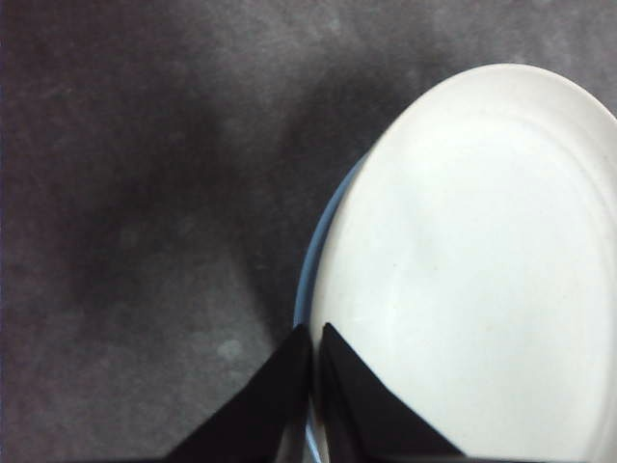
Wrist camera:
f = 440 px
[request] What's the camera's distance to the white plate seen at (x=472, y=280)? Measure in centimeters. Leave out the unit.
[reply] 16.0
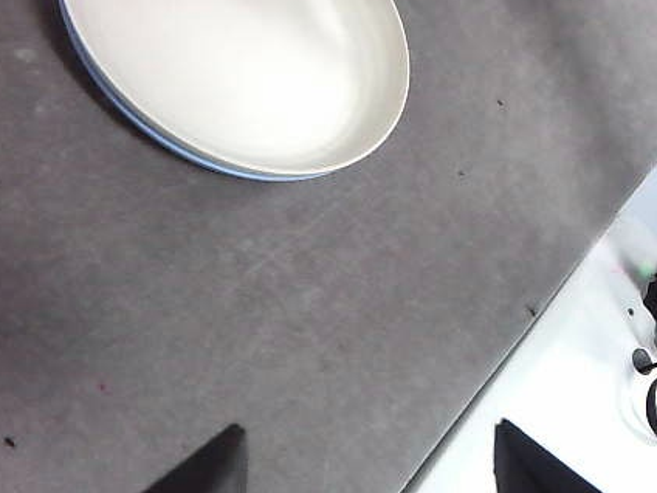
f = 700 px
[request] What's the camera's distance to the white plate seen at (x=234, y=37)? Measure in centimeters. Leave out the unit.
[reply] 42.9
